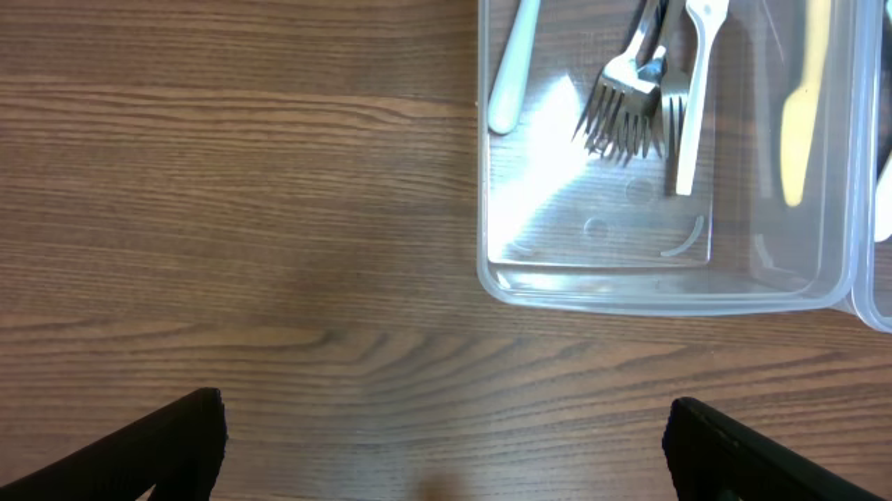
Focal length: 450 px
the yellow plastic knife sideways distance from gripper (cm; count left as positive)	-24
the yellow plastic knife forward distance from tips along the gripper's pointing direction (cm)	25
